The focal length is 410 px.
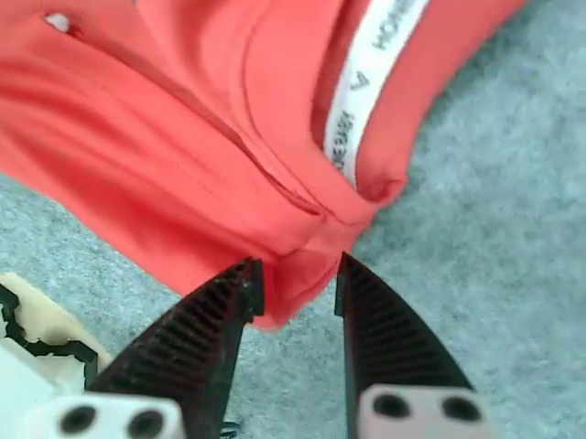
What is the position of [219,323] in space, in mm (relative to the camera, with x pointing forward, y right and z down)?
(103, -17, 27)

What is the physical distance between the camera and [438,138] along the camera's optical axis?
13.4 cm

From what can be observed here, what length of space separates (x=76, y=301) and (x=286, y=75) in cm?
17.9

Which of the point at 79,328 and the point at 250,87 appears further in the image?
the point at 79,328

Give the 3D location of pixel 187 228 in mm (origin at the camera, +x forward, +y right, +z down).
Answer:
(155, -37, 5)

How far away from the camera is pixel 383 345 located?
0.093 m

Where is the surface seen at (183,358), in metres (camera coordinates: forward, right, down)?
(0.091, -0.023, 0.032)

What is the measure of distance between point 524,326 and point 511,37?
0.112m

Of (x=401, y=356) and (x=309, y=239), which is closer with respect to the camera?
(x=401, y=356)

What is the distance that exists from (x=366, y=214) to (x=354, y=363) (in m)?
0.061

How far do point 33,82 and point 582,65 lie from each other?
16.9 centimetres

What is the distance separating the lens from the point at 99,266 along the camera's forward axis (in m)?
0.202

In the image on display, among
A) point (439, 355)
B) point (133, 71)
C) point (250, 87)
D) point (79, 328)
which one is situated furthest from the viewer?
point (79, 328)

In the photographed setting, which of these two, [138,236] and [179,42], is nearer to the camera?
[179,42]

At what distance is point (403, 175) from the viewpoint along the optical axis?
13.4cm

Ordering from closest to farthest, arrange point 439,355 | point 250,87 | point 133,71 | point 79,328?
point 439,355 → point 250,87 → point 133,71 → point 79,328

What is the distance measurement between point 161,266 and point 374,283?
0.076 metres

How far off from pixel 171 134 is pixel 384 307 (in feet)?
0.305

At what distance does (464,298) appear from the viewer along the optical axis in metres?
0.165

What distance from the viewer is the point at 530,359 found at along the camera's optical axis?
0.576 feet

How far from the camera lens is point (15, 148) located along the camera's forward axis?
13.7cm

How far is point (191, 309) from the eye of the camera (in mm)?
107

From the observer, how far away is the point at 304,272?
6.09 inches
